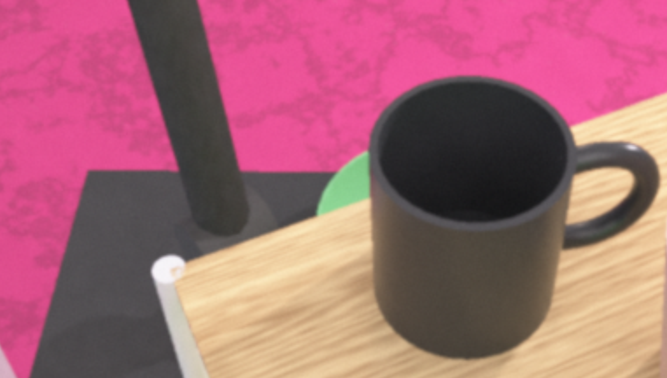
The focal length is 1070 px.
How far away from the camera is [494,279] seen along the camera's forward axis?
0.35 m

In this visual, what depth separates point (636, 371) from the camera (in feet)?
1.25

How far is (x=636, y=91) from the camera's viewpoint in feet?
6.50

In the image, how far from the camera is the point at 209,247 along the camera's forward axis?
82.7cm

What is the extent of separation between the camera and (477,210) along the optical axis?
42.6cm

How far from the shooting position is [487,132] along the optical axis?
1.278ft

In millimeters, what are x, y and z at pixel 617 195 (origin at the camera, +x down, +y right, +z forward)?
(3, 117, 433)

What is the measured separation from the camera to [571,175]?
34.1 centimetres

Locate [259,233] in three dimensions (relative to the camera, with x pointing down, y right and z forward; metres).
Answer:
(0.035, -0.057, 0.844)

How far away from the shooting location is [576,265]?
0.41 m

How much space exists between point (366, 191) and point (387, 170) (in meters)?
0.60

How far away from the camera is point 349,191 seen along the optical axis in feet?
3.18

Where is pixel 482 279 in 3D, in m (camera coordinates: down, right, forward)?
(0.030, 0.049, 0.349)
